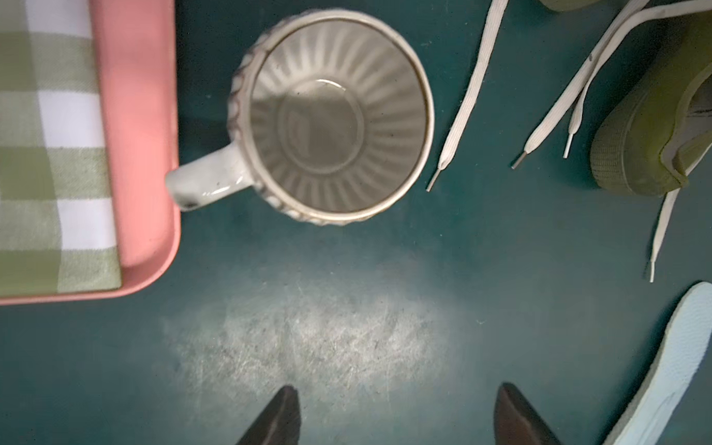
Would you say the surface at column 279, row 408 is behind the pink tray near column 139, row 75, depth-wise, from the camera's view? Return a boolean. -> false
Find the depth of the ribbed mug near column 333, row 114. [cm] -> 21.6 centimetres
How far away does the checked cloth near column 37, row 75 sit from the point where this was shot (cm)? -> 17.4 centimetres
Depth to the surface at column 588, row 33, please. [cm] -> 26.4 centimetres
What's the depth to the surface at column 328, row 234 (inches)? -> 9.4 inches
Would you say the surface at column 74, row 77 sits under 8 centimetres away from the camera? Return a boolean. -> false
